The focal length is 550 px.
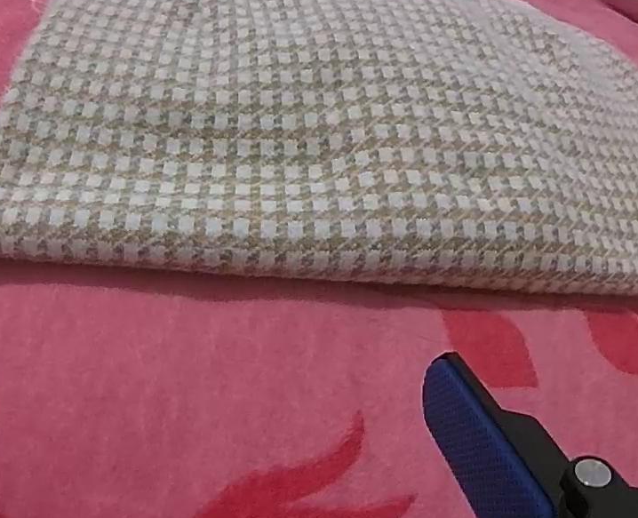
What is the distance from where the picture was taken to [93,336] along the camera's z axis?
206 millimetres

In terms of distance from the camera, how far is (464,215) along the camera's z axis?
0.810 ft

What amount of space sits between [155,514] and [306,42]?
244 millimetres

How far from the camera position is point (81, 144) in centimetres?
24.2

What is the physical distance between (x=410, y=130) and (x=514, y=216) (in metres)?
0.067

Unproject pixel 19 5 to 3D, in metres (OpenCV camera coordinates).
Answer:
(-0.239, -0.208, 0.363)

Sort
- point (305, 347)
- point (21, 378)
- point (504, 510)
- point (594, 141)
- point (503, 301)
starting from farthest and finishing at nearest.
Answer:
point (594, 141), point (503, 301), point (305, 347), point (21, 378), point (504, 510)

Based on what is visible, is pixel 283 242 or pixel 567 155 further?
pixel 567 155

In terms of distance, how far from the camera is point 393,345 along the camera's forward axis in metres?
0.234

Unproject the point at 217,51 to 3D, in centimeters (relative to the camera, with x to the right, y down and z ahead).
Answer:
(-5.4, -11.6, 28.7)

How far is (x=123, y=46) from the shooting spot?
0.273m

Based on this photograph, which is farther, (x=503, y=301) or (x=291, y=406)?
(x=503, y=301)

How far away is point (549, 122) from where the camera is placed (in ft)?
0.990

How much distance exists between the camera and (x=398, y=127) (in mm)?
265

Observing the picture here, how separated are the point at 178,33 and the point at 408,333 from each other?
0.209m

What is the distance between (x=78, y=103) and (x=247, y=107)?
0.086 m

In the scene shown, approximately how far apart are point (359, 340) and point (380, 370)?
0.65 inches

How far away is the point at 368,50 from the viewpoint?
0.287m

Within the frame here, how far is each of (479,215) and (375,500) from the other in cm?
13.4

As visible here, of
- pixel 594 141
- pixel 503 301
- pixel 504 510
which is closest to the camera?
pixel 504 510

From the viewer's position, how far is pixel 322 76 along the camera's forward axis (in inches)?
10.95

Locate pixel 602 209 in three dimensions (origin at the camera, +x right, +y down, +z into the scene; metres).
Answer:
(0.164, -0.024, 0.282)
